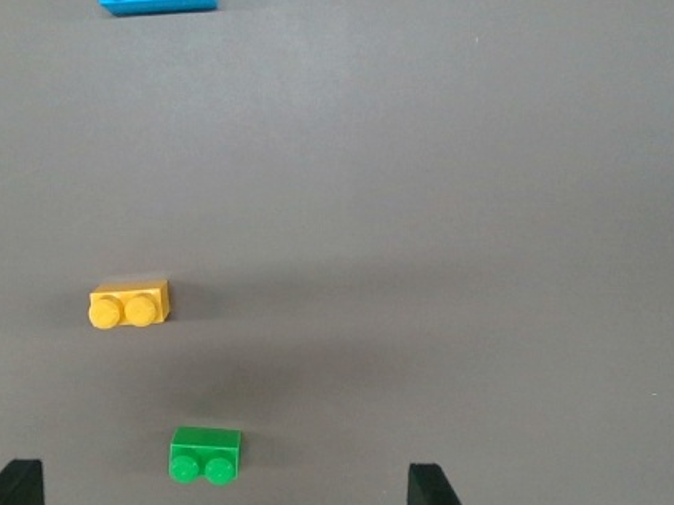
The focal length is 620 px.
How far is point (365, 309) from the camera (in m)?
0.58
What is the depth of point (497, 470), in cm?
61.0
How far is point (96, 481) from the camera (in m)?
0.61
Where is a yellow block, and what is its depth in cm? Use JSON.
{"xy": [141, 303], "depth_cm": 53.4}
